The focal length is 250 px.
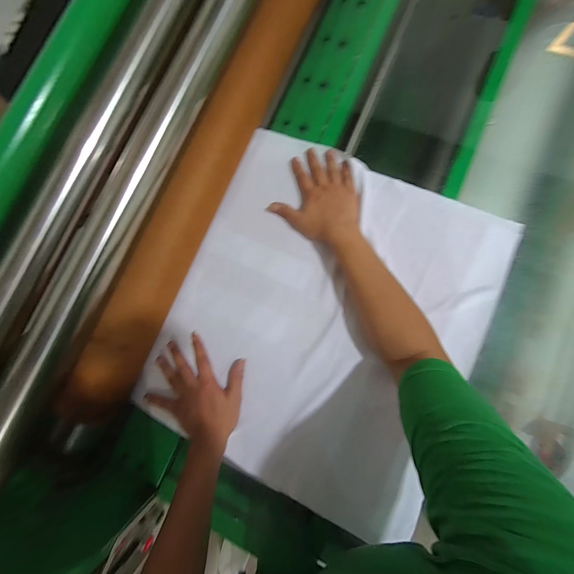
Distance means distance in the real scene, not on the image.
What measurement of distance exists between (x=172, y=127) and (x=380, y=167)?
1394 millimetres

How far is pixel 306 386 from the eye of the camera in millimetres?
424

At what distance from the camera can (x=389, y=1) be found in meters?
0.51

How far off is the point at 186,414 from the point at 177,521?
129 millimetres

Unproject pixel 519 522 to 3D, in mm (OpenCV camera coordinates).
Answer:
(152, 154, 164)

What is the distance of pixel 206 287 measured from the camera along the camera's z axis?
1.510 ft

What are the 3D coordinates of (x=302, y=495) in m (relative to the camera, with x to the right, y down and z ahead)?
(0.024, 0.324, 0.391)

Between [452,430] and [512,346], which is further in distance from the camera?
[512,346]

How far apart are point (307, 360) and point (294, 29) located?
609mm

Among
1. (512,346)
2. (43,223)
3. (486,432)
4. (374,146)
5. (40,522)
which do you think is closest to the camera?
(486,432)

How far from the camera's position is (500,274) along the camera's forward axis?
41.3cm

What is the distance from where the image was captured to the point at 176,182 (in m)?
0.40

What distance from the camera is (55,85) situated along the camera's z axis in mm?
307

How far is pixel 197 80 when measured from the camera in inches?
13.10

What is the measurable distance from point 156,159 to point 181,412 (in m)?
0.38

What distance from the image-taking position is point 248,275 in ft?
1.53

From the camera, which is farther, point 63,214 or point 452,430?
point 63,214

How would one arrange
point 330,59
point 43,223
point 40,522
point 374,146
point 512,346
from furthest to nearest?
point 374,146, point 512,346, point 330,59, point 40,522, point 43,223

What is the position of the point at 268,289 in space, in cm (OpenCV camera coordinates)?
(-3.4, 0.4, 46.2)

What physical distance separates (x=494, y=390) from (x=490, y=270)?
503 millimetres

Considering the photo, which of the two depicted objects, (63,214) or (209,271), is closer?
(63,214)

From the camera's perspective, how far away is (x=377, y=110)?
1366mm

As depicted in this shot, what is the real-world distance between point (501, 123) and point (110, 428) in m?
1.25
